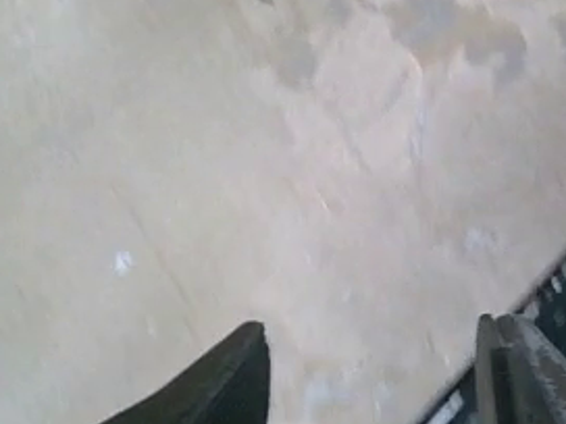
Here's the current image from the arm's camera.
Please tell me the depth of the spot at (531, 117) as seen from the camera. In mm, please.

Roughly 289 mm.

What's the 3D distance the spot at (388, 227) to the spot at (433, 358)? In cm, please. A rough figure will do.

Roughly 4 cm.

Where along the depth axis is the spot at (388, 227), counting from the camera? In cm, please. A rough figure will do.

Roughly 28 cm.

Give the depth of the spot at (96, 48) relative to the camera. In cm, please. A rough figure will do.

Roughly 28 cm.

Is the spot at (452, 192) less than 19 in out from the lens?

Yes.

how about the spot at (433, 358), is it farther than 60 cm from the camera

No.

